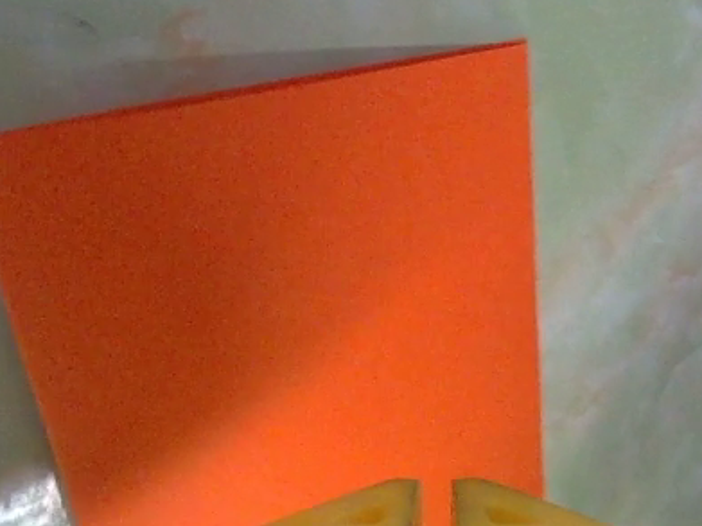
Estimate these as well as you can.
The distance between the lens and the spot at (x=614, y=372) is 178mm.
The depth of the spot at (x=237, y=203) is 107mm.
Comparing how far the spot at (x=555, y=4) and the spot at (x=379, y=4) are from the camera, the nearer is the spot at (x=379, y=4).
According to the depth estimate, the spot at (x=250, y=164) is 107mm from the camera.
